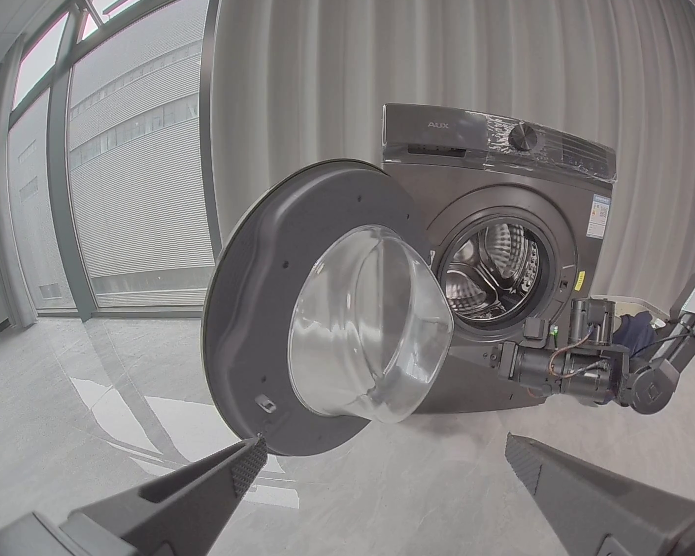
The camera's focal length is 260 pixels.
(1) Which sits closer to the camera, point (x=251, y=214) or point (x=466, y=103), in this frame?
Solution: Point (x=251, y=214).
(2) Where along the depth axis is point (x=256, y=234), counting from the camera (centimetres)?
Solution: ~24.6 cm.
(3) what is distance of point (x=255, y=339) to the camera
In centimetres, please.
Solution: ~24.9 cm.
(4) How far is point (x=255, y=339) to point (x=526, y=265) (centimetres)?
Solution: ~68.2 cm.
(5) How far do you reckon point (x=311, y=294) is from point (x=256, y=234) (centimetres)?
Solution: ~8.5 cm.
